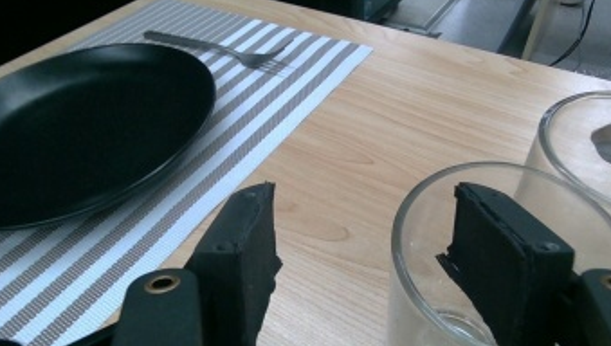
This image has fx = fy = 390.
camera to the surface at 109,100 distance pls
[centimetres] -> 35.1 cm
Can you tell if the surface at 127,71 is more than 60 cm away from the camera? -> no
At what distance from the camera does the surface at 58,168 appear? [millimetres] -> 298 mm
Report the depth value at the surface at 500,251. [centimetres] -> 7.4 cm
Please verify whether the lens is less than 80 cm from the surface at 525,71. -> yes
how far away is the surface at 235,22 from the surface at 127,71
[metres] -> 0.138 m
